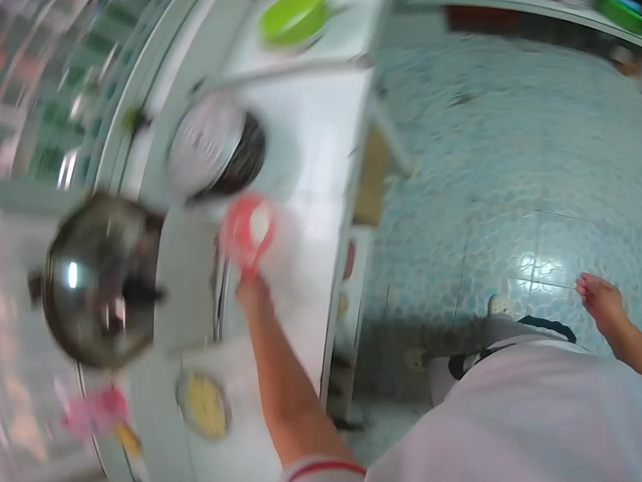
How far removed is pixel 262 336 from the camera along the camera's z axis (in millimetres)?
473

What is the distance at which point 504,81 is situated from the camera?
1140 millimetres

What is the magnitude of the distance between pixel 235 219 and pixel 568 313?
123.9 cm

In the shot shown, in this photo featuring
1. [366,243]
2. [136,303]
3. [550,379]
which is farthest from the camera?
[366,243]

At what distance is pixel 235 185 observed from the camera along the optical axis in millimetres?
652

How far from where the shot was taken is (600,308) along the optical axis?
0.33 metres

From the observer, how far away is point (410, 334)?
1.26 meters

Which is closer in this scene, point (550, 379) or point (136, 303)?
point (550, 379)

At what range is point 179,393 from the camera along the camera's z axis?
2.475 ft

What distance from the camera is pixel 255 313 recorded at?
1.666 ft

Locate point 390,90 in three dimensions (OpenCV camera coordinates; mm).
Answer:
(293, -715, 1338)

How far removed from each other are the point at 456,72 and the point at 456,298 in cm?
105.0

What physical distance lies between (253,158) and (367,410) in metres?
1.19

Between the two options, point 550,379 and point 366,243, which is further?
point 366,243

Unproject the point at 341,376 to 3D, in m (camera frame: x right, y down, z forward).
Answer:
(0.052, 0.413, 0.905)

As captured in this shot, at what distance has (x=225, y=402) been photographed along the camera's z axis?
71.6 centimetres

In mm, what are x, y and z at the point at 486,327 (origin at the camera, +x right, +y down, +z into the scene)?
(653, 339, 1091)

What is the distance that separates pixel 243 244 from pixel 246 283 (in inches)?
5.89

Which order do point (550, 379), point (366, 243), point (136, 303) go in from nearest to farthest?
1. point (550, 379)
2. point (136, 303)
3. point (366, 243)

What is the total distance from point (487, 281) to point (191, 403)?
1.16 meters

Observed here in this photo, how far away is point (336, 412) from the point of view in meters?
0.93

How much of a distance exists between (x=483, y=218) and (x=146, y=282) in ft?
3.95
